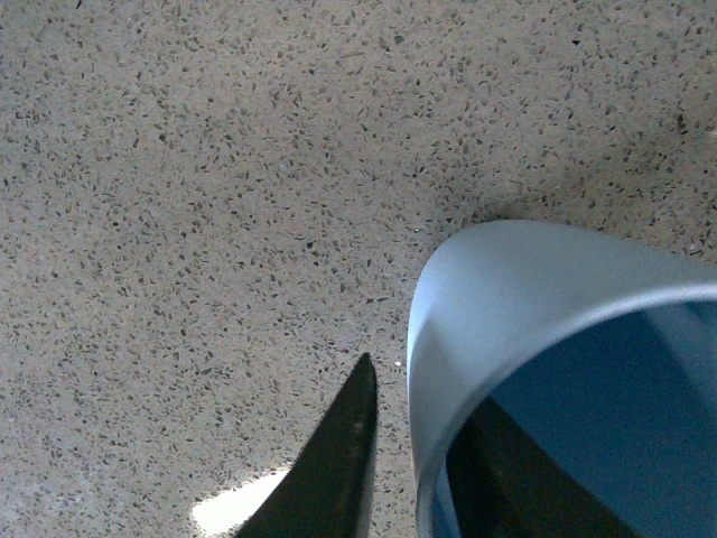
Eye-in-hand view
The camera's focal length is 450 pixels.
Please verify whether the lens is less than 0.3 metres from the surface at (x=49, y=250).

Yes

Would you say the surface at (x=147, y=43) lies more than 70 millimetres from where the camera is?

Yes

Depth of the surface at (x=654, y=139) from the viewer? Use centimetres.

The depth is 15.6 centimetres.

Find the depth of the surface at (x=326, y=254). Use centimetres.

The depth is 17.1 centimetres.

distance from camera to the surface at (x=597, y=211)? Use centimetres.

About 16.2 centimetres.

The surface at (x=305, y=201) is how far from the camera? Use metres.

About 0.168 metres.

